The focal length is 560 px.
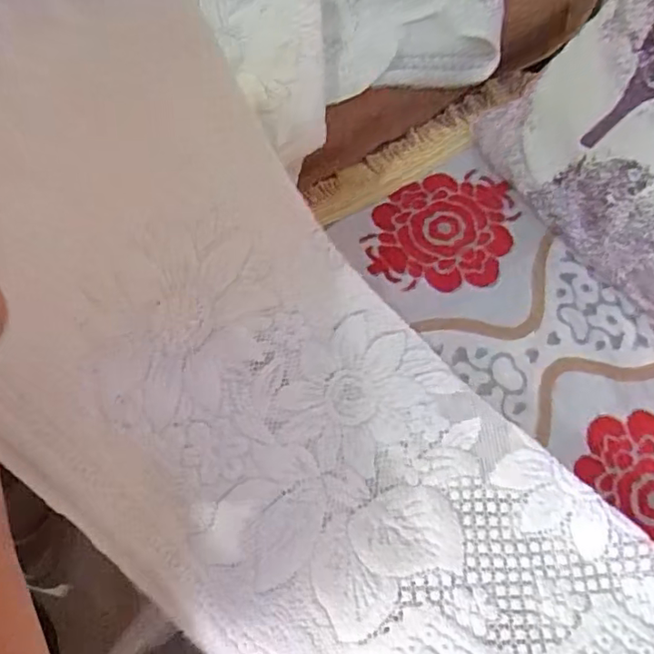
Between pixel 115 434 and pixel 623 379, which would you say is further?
pixel 623 379

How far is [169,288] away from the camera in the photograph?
415 millimetres

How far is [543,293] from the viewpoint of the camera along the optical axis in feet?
1.867

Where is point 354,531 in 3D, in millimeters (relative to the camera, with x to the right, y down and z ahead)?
(16, 153, 410)

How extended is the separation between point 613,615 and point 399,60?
0.531 metres

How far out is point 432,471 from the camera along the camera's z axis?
44.8 cm

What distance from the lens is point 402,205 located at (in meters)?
0.589

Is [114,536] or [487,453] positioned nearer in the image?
[114,536]

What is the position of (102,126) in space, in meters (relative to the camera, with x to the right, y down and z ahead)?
(-0.152, -0.131, 0.362)

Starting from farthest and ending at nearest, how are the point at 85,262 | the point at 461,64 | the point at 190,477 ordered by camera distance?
the point at 461,64, the point at 190,477, the point at 85,262

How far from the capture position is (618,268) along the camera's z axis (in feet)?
1.841

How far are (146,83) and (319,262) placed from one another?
0.189 meters

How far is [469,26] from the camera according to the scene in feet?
2.155

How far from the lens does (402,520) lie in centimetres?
42.4

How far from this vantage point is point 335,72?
57.4 centimetres

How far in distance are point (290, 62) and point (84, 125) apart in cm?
25.4

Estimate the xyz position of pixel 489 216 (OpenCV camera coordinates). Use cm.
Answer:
(14.7, -10.2, 60.0)

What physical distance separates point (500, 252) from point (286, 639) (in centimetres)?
40.0

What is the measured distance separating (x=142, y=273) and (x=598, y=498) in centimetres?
38.6

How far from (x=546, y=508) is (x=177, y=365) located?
30.3 cm

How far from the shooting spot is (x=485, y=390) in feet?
1.644

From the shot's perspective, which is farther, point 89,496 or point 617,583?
point 617,583

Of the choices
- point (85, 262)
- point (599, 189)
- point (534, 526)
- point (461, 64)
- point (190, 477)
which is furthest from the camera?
point (461, 64)
